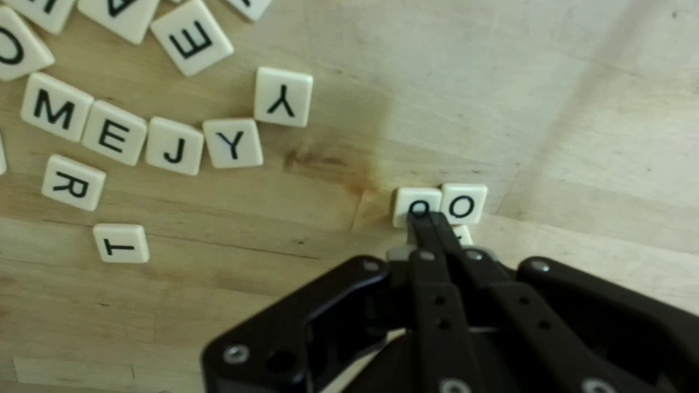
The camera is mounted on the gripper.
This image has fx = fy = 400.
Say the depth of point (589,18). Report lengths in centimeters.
13.5 cm.
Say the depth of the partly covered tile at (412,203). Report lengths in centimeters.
16.8 cm.
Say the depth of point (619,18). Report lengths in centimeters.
13.5 cm.
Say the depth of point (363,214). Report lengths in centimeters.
17.3 cm.
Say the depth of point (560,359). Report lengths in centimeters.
7.5 cm.
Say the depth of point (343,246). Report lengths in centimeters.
18.2 cm.
